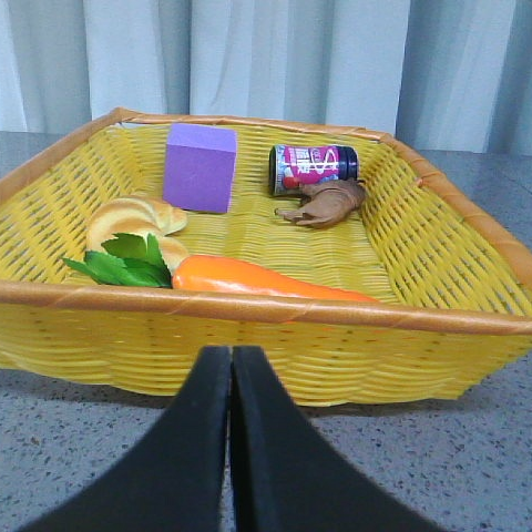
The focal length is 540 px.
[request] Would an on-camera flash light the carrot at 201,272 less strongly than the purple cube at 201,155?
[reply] no
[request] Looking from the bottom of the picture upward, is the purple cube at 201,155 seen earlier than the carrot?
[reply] no
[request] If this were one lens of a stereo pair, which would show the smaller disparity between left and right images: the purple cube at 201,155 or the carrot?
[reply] the purple cube
